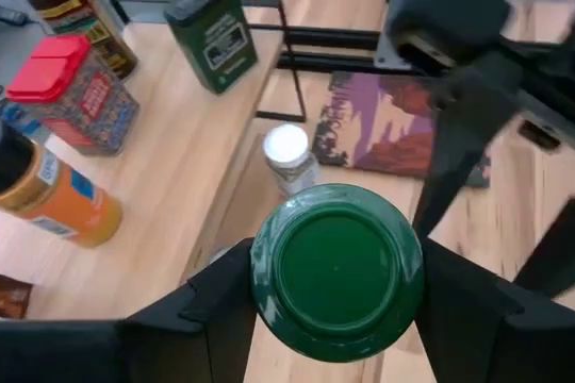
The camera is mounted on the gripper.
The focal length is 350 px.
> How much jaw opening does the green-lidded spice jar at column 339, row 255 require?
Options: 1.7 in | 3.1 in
1.7 in
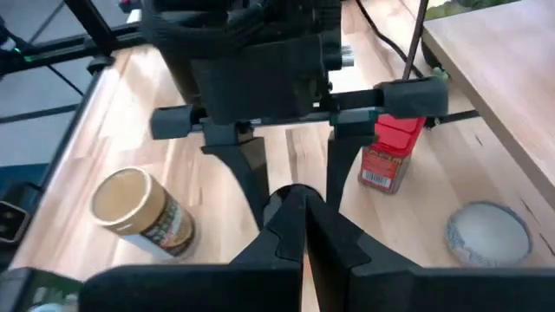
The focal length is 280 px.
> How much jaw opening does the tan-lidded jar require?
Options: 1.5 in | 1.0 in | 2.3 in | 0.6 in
2.3 in
